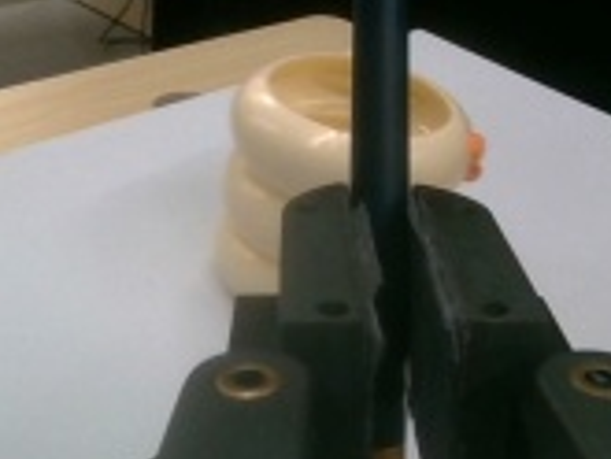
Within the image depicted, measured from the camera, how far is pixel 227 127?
49.9 centimetres

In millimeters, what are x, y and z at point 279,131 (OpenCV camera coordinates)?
(-10, -38, 306)

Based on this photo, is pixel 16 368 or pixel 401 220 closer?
pixel 401 220

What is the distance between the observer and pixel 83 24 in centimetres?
224.8

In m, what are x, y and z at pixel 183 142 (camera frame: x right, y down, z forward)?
(-0.072, -0.052, 0.475)

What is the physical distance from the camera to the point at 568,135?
0.574 m

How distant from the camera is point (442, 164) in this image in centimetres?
31.2

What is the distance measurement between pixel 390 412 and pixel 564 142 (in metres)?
0.508

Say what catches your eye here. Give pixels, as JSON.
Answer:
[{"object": "holder", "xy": [335, 131]}]

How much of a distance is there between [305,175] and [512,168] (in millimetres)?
251

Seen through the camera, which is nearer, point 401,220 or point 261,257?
point 401,220

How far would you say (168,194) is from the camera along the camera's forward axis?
0.427 m

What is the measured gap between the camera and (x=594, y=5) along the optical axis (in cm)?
105.9

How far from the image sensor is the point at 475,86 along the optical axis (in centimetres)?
61.9

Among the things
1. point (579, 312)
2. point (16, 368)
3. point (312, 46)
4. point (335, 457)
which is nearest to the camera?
point (335, 457)

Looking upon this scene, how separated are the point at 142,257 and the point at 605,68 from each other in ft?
2.856

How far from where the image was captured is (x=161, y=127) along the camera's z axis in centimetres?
48.4

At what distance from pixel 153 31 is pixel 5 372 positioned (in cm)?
134.6
